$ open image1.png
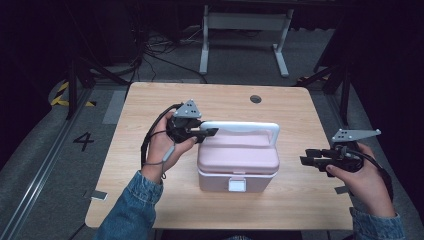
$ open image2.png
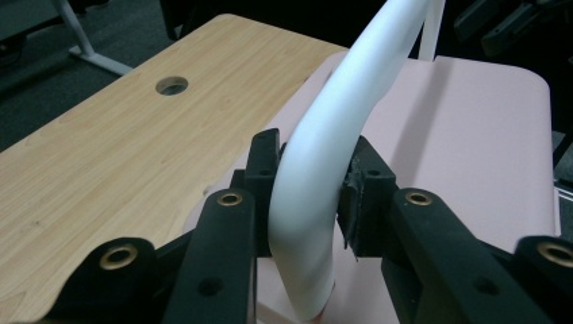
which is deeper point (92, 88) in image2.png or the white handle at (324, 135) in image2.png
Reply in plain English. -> Checking point (92, 88) in image2.png against the white handle at (324, 135) in image2.png, the farther from the camera turns out to be point (92, 88) in image2.png.
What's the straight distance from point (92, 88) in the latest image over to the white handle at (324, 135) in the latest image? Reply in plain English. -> In the real scene, point (92, 88) in the latest image and the white handle at (324, 135) in the latest image are separated by 1697 millimetres, point to point.
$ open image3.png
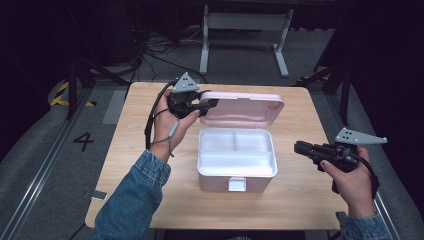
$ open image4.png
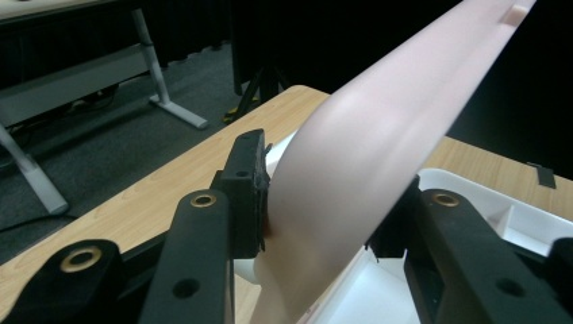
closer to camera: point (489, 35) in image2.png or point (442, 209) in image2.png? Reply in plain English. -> Of point (489, 35) in image2.png and point (442, 209) in image2.png, the shallower in depth is point (442, 209) in image2.png.
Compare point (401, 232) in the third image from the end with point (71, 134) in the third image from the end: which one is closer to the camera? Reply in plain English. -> Comparing point (401, 232) in the third image from the end and point (71, 134) in the third image from the end, the smaller distance from the camera belongs to point (401, 232) in the third image from the end.
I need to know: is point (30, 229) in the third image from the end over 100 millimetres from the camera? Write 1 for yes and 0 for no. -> 1
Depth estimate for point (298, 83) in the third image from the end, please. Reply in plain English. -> Relative to the camera, point (298, 83) in the third image from the end sits at a depth of 466 millimetres.
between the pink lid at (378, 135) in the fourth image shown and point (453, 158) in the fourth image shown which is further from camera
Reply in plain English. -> Between point (453, 158) in the fourth image shown and the pink lid at (378, 135) in the fourth image shown, the one that lies farther from the camera is point (453, 158) in the fourth image shown.
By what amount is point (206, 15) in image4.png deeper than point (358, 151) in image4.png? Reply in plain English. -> The front-to-back separation from point (358, 151) in image4.png back to point (206, 15) in image4.png is 2229 millimetres.
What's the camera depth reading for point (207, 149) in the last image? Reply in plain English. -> The distance from the camera to point (207, 149) in the last image is 498 millimetres.
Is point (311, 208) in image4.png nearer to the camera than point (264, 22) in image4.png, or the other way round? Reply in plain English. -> Weighing point (264, 22) in image4.png against point (311, 208) in image4.png for camera distance, the nearer is point (311, 208) in image4.png.
